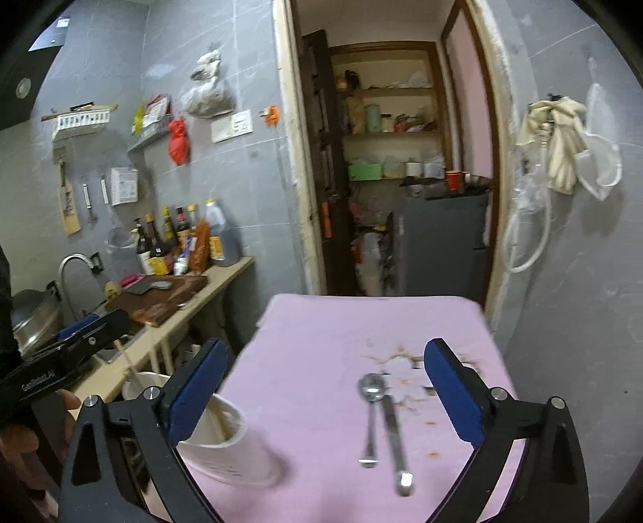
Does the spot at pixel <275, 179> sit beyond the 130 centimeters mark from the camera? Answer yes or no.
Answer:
No.
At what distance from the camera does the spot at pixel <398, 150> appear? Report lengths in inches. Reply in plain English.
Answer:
From the viewpoint of this photo, the spot at pixel <398, 150> is 70.9 inches away.
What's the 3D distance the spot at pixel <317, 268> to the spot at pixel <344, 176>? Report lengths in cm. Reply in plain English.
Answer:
Taking depth into account, the spot at pixel <317, 268> and the spot at pixel <344, 176> are 100.7 centimeters apart.
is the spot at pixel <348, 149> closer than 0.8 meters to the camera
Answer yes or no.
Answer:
No.
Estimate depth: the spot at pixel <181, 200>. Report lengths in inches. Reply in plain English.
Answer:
In camera coordinates, the spot at pixel <181, 200> has a depth of 35.7 inches.
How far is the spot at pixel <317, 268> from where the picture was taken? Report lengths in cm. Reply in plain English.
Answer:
From the viewpoint of this photo, the spot at pixel <317, 268> is 91.5 centimeters away.
